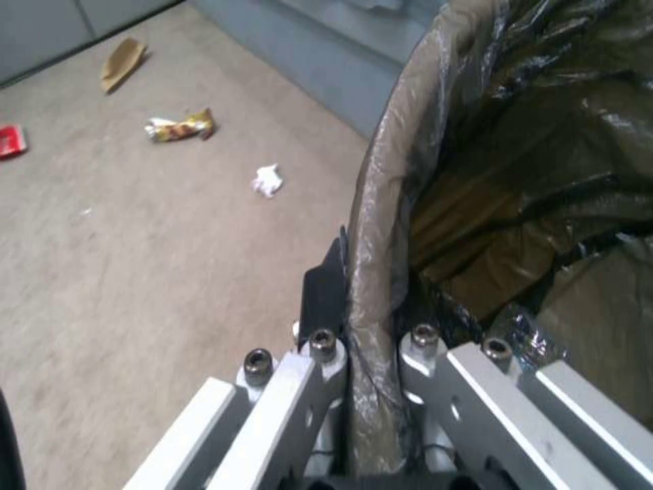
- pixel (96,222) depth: 774 mm.
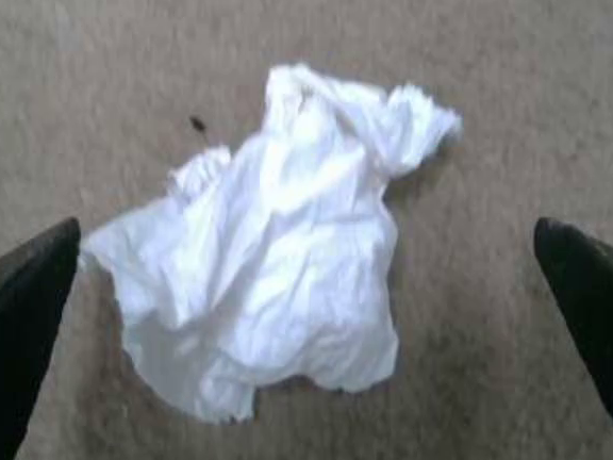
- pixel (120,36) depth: 137 mm.
